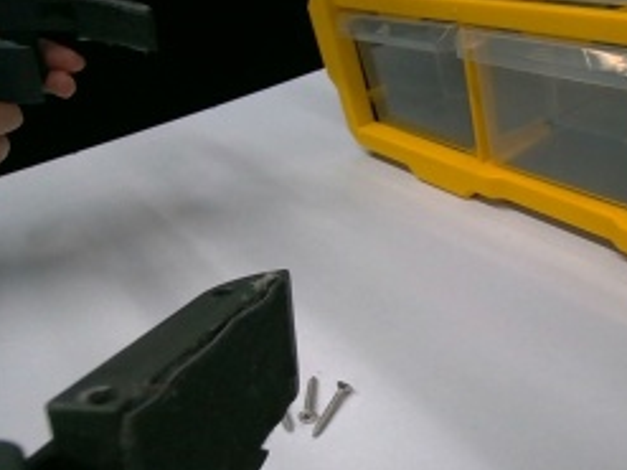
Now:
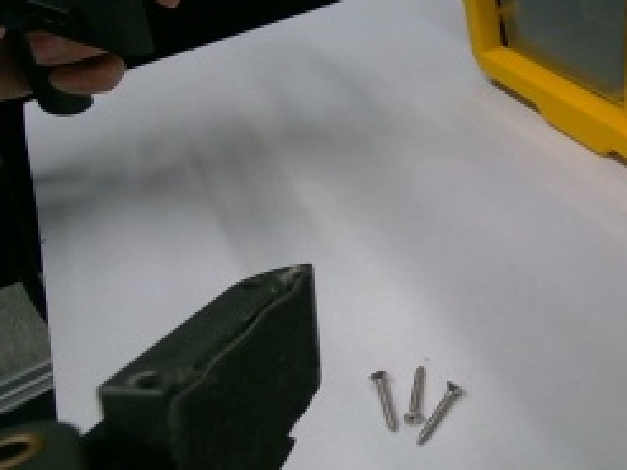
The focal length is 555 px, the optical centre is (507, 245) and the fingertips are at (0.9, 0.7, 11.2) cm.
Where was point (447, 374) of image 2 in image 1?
[338, 378]
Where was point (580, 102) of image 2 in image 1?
[442, 156]
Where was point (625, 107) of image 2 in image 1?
[478, 155]
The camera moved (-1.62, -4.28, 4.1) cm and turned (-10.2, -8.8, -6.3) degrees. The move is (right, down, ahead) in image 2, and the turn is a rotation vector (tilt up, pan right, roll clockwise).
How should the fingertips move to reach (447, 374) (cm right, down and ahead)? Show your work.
Same point in image 1: (338, 378)
Lens distortion: small
With the camera's turn undone = (338, 378) rotated by (10.2, 8.8, 6.3) degrees = (423, 260)
Disparity in y = 260 - 374 = -114 px
Pixels from centre = 260 - 245 = 15 px
Depth = (focal length × move down - pixels from centre × move ahead) / disparity = (555 × (-4.28) - 15 × 4.1) / (-114) = (-2375.4 - 61.5) / (-114) = -2436.9 / (-114) = 21.4 cm
Right of the camera = (x - centre x) × depth / focal length = (447 - 507) × 21.4 / 555 = -2.3 cm
Down from the camera = (y - centre y) × depth / focal length = (374 - 245) × 21.4 / 555 = 5.0 cm
From the fingertips = (right, down, depth) - fingertips = (-2.3, 5.0, 21.4) - (0.9, 0.7, 11.2) = (-3.2, 4.3, 10.2) cm
Would closing now pinch that exact spot? no
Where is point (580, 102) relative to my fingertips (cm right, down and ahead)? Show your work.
Same point in image 1: (442, 156)
Lens distortion: small
With the camera's turn undone = (442, 156) rotated by (10.2, 8.8, 6.3) degrees = (543, 49)
Disparity in y = 49 - 102 = -53 px
Pixels from centre = 49 - 245 = -196 px
Depth = (focal length × move down - pixels from centre × move ahead) / disparity = (555 × (-4.28) - (-196) × 4.1) / (-53) = (-2375.4 - (-803.6)) / (-53) = -1571.8 / (-53) = 29.7 cm
Right of the camera = (x - centre x) × depth / focal length = (580 - 507) × 29.7 / 555 = 3.9 cm
Down from the camera = (y - centre y) × depth / focal length = (102 - 245) × 29.7 / 555 = -7.7 cm
From the fingertips = (right, down, depth) - fingertips = (3.9, -7.7, 29.7) - (0.9, 0.7, 11.2) = (3.0, -8.4, 18.5) cm
Would closing now pinch that exact spot? no
